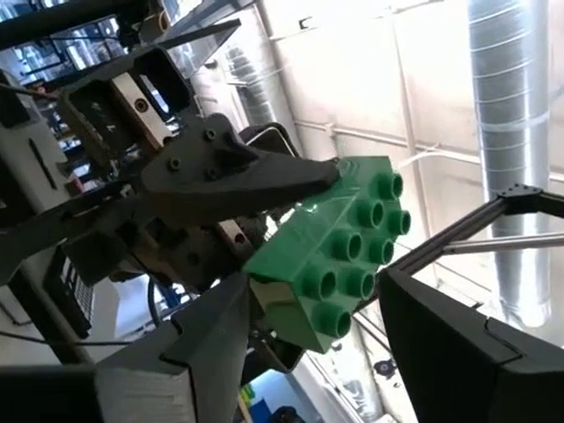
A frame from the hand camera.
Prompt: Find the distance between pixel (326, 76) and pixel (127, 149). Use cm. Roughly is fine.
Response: 378 centimeters.

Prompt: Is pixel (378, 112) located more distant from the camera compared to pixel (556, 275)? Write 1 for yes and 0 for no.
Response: 1

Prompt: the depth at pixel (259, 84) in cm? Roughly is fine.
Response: 419 centimeters.

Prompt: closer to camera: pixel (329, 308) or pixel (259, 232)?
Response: Pixel (329, 308).

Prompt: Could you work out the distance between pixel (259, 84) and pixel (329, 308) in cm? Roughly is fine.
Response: 433 centimeters.

